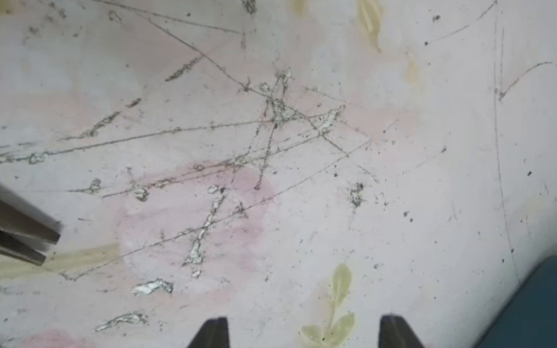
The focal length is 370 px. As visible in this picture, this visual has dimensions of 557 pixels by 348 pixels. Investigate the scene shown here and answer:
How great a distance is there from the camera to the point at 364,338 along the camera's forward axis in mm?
240

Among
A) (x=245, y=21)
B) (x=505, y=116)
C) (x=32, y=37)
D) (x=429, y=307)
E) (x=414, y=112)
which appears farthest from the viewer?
(x=429, y=307)

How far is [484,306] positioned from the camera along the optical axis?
273 millimetres

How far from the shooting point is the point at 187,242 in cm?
18.3

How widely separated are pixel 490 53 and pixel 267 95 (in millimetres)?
141

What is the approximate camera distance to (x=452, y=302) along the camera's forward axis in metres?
0.259

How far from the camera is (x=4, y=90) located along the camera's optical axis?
0.141 meters

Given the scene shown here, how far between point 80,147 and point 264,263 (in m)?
0.101

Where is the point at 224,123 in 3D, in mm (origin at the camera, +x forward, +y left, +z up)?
(171, 24, 22)

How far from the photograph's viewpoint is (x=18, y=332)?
0.171 meters

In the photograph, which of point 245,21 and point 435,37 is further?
point 435,37

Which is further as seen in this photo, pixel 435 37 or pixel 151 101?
pixel 435 37

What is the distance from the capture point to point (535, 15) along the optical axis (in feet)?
0.691

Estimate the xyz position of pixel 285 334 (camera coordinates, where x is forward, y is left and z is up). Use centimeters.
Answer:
(21.9, -0.5, -8.3)

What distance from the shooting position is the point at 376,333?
24.3 cm

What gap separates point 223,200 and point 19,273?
85mm

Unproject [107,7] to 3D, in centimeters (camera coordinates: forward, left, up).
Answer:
(14.3, 6.6, 6.1)

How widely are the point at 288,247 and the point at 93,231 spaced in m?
0.092

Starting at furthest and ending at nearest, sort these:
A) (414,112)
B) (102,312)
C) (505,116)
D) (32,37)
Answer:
(505,116) → (414,112) → (102,312) → (32,37)

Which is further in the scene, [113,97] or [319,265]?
[319,265]

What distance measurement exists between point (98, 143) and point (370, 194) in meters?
0.138

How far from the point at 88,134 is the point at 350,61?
12.2 centimetres

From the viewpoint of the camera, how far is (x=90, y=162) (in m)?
0.158
